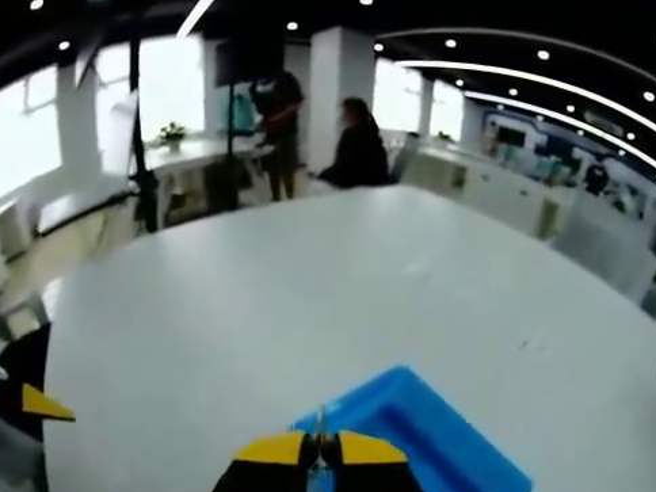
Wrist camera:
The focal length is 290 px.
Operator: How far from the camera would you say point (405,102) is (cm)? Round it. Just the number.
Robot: 450
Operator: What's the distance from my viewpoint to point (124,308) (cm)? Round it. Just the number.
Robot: 36
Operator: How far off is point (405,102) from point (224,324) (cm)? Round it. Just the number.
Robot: 517
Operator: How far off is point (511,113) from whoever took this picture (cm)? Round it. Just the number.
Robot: 391
